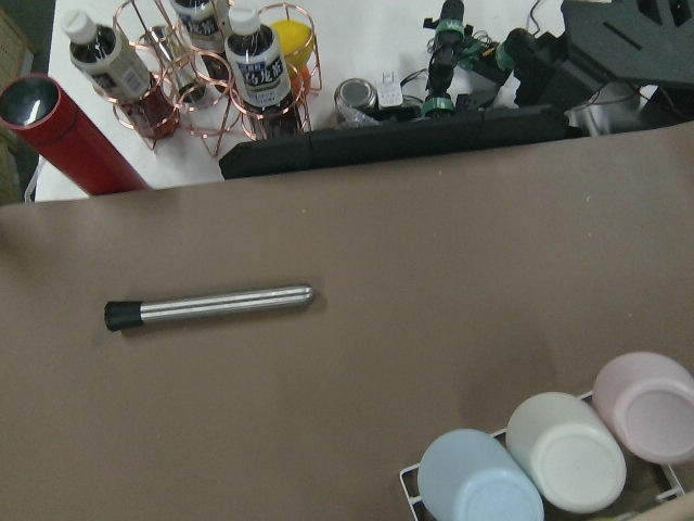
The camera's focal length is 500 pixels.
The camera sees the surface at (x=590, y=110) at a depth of 61.3 cm.
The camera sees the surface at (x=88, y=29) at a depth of 52.1 cm.
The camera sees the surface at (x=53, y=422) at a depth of 50.2 cm.
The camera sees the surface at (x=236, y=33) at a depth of 50.9 cm.
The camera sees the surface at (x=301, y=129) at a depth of 64.9 cm.
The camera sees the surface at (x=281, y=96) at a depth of 56.7 cm.
